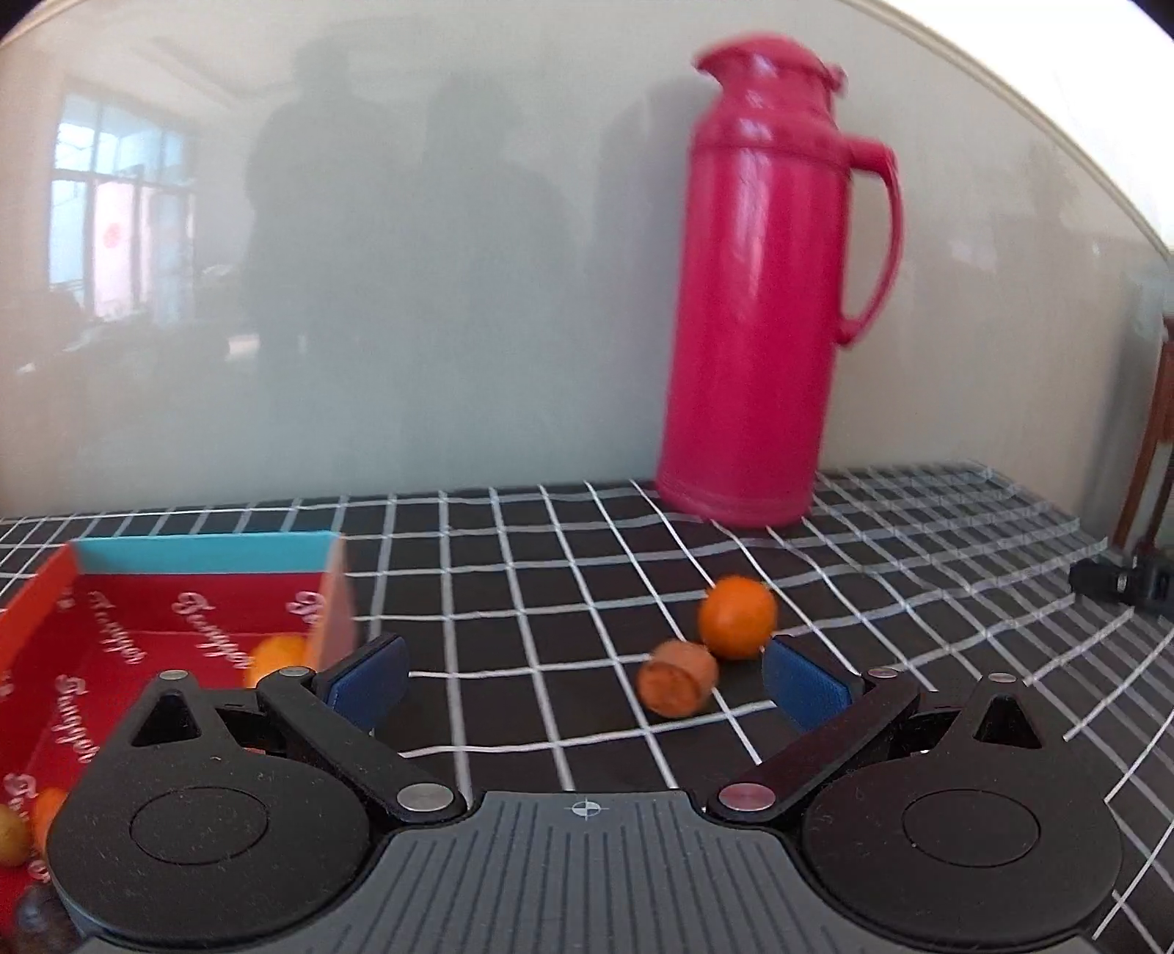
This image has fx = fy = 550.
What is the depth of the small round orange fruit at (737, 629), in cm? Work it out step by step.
Actual span ~ 4.0 cm
Opposite edges: (737, 576), (737, 659)
Span in pixels = 659 - 576 = 83 px
Depth = focal length * actual span / span in pixels = 550 * 4.0 / 83 = 26.5 cm
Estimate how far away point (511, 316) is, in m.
0.41
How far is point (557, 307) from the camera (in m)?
0.42
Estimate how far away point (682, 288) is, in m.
0.38
